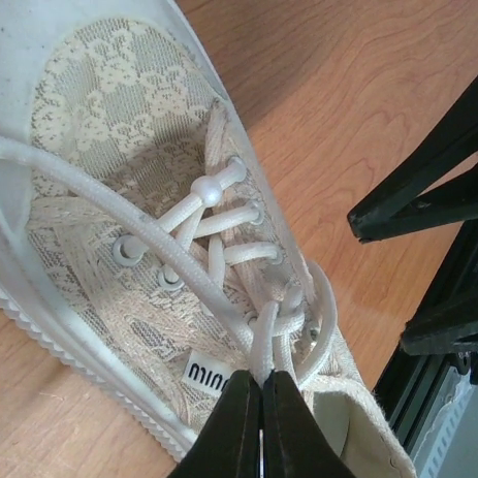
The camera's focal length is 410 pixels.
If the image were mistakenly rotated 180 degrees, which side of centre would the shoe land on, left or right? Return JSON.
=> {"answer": "right"}
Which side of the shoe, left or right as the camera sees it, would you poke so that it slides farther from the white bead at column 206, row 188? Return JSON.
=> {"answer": "right"}
